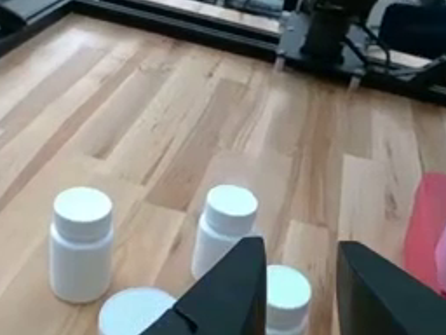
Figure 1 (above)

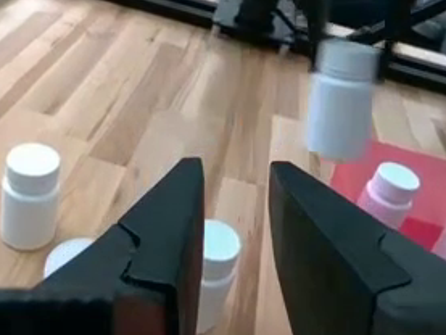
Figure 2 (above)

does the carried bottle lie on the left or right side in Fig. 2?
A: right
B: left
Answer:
A
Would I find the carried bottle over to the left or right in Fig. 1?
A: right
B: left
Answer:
B
